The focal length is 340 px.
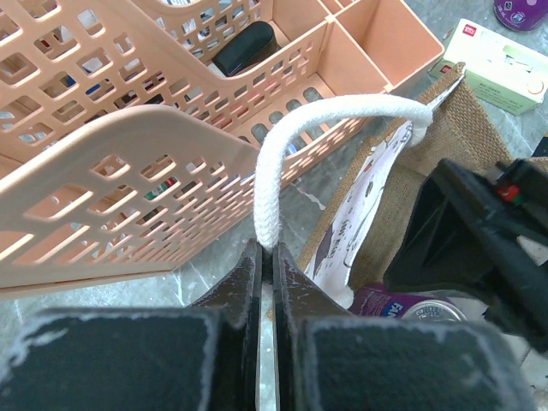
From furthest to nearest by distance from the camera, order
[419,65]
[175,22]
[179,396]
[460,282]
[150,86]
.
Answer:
1. [419,65]
2. [175,22]
3. [150,86]
4. [460,282]
5. [179,396]

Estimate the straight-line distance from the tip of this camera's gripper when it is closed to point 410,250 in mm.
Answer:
90

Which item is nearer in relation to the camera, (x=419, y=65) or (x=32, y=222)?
(x=32, y=222)

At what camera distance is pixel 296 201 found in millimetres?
352

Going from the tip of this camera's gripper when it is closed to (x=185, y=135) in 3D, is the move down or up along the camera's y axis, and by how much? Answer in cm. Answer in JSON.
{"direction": "up", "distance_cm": 4.2}

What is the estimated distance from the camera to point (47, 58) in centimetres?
14.5

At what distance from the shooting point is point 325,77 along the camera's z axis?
0.361m

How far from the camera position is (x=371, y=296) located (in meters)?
0.288

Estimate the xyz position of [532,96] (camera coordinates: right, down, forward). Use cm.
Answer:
(26.9, -11.6, 34.5)

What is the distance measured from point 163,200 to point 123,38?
0.302 feet

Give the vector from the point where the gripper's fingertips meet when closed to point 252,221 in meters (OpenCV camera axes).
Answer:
(-0.023, -0.005, 0.198)

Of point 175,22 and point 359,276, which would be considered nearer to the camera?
point 175,22

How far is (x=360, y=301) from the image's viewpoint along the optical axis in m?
0.301

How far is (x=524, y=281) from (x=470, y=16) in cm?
40.9

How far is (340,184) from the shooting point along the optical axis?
34.1 cm

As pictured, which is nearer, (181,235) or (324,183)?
(181,235)

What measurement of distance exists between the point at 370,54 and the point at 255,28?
139 mm

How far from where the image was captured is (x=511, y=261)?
0.120 meters

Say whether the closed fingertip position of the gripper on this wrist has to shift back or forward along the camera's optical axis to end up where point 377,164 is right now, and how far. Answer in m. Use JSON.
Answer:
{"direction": "forward", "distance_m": 0.065}

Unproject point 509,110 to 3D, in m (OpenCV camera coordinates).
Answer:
(0.266, -0.110, 0.373)

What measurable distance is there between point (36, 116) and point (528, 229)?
0.765ft

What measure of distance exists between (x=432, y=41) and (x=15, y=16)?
0.299m

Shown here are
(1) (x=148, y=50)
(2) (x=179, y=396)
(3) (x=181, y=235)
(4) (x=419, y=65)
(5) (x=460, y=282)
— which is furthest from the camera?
(4) (x=419, y=65)

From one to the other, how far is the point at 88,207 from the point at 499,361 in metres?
0.111

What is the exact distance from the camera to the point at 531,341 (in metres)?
0.106

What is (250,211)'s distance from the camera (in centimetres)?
34.7

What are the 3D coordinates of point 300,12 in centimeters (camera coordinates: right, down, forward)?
(2.7, -19.0, 32.3)
